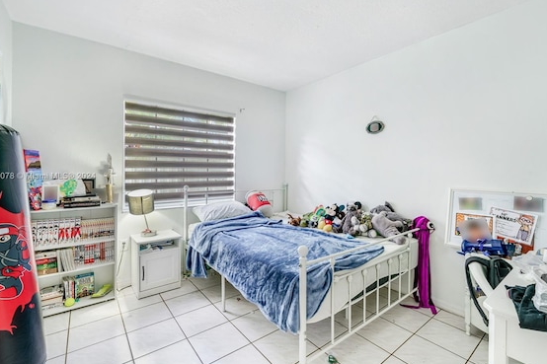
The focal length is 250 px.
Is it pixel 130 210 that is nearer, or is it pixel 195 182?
pixel 130 210

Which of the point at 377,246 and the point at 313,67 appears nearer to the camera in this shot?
the point at 377,246

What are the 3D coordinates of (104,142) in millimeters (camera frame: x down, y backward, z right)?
(-437, -2829, -1841)

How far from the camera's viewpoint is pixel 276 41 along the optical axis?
2587 millimetres

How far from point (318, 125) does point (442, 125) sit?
5.41ft

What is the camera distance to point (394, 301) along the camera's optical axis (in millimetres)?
2453

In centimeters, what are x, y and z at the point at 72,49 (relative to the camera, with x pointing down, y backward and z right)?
(-135, -263, -204)

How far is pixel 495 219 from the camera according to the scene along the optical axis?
81.0 inches

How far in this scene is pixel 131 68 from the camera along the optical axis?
2.94m

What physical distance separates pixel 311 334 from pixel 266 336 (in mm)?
372

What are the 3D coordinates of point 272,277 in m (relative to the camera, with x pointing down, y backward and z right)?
(0.65, -1.74, 0.00)

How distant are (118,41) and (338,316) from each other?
355 cm

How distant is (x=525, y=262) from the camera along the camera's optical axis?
1.35m

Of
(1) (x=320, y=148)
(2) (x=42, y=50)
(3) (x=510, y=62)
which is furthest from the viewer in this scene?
(1) (x=320, y=148)

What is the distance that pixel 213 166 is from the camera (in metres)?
3.56

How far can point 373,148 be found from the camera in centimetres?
296

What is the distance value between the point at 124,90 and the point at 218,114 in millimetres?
1133

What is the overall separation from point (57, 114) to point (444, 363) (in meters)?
3.96

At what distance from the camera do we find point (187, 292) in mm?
2846

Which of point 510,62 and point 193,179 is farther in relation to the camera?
point 193,179

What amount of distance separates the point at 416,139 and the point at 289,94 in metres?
2.26

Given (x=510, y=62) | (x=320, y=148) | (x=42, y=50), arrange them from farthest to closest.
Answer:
(x=320, y=148)
(x=42, y=50)
(x=510, y=62)

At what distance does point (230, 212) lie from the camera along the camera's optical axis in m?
3.17
